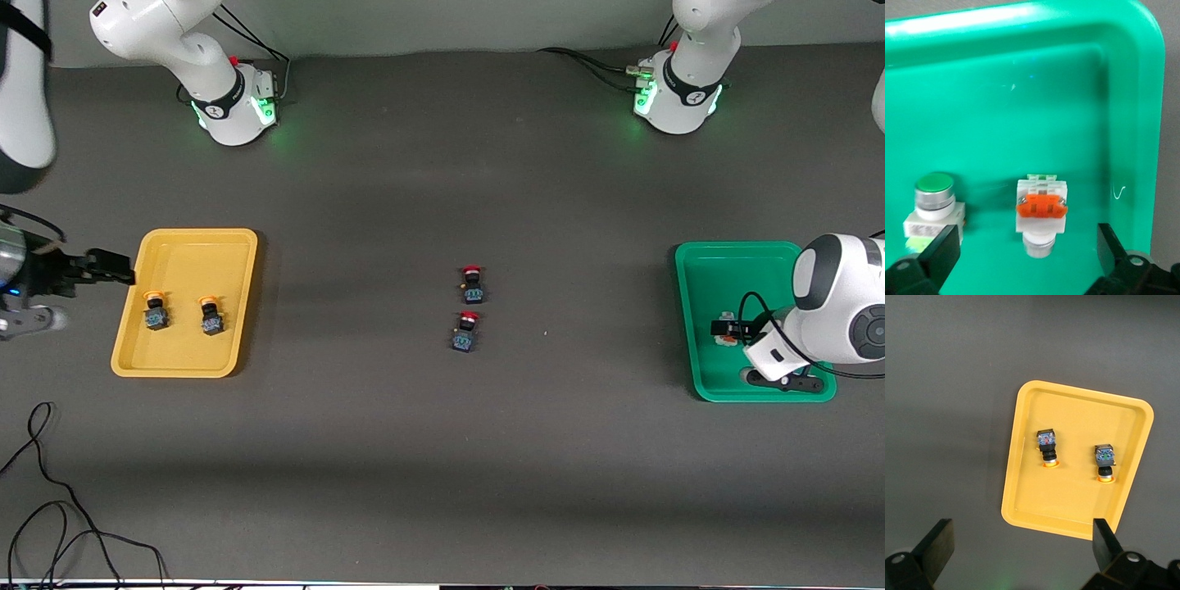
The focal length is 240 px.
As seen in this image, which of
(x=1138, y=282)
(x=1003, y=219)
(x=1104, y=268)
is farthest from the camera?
(x=1003, y=219)

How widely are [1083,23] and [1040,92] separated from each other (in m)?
0.05

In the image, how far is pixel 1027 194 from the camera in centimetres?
17.7

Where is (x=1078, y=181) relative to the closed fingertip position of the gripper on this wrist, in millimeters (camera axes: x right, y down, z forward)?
(40, -36, 33)

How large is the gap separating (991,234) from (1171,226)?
0.556 ft

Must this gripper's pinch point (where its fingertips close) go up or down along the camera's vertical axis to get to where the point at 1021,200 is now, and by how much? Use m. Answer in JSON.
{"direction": "up", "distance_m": 0.024}

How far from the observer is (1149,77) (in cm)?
13.0

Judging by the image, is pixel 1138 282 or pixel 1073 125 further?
pixel 1073 125

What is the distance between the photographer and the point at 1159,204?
8.07 inches

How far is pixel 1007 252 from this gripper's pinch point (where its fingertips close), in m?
0.08

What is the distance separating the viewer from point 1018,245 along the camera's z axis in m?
0.23

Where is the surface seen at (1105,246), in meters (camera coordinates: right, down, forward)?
(0.040, 0.054, 0.127)

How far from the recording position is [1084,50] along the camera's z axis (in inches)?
6.05

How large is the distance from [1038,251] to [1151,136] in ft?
0.41

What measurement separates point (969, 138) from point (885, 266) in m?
0.16

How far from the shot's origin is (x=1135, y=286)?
0.276ft

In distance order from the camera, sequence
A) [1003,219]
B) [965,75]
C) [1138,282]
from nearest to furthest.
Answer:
[1138,282] < [965,75] < [1003,219]

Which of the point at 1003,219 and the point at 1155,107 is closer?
the point at 1155,107

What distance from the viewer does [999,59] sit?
160 mm

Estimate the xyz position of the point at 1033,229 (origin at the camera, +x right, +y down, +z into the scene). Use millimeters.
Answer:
(1, 63, 183)

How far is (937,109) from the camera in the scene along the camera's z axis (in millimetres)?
176

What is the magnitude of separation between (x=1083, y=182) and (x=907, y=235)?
146 millimetres

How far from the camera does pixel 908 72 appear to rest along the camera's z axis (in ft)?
0.54

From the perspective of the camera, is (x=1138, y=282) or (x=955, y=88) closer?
(x=1138, y=282)

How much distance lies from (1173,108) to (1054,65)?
94 millimetres

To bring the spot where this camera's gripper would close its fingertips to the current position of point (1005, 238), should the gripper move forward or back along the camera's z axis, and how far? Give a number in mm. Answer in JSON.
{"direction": "forward", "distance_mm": 61}

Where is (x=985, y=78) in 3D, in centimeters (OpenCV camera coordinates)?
(-3.2, -4.7, 16.5)
